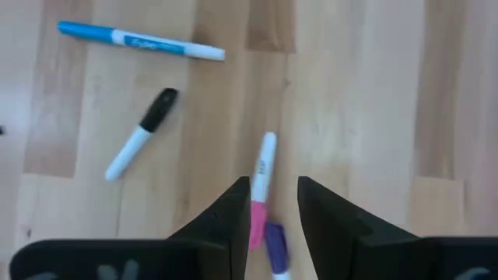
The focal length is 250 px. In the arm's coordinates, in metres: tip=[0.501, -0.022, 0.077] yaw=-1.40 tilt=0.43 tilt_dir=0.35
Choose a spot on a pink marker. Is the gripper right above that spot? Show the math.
Pink marker: at (261, 177)
Going straight down, the gripper lands at: (272, 173)
Error right in the picture: about -0.008 m
Error up in the picture: about -0.004 m
Picture right, in the arm's axes = (cos(yaw), sin(yaw)) = (cos(-1.40), sin(-1.40)) = (0.170, -0.985)
Picture up, in the arm's axes = (-sin(yaw), cos(yaw)) = (0.985, 0.170)
Move = error right * picture right + error up * picture up = -0.008 * (0.170, -0.985) + (-0.004) * (0.985, 0.170) = (-0.005, 0.007) m
New position = tip + move = (0.501, -0.022) + (-0.005, 0.007) = (0.496, -0.015) m
Length of the move = sqrt((-0.005)^2 + 0.007^2) = 0.009 m
Lined up (within 0.02 m)? 0.009 < 0.02, so yes
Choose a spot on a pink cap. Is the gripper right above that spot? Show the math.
Pink cap: at (258, 206)
Going straight down, the gripper lands at: (272, 173)
Error right in the picture: about -0.009 m
Error up in the picture: about -0.024 m
Picture right, in the arm's axes = (cos(yaw), sin(yaw)) = (cos(-1.40), sin(-1.40)) = (0.170, -0.985)
Picture up, in the arm's axes = (-sin(yaw), cos(yaw)) = (0.985, 0.170)
Move = error right * picture right + error up * picture up = -0.009 * (0.170, -0.985) + (-0.024) * (0.985, 0.170) = (-0.025, 0.005) m
New position = tip + move = (0.501, -0.022) + (-0.025, 0.005) = (0.476, -0.017) m
Length of the move = sqrt((-0.025)^2 + 0.005^2) = 0.025 m
Lined up (within 0.02 m)? 0.025 >= 0.02, so no
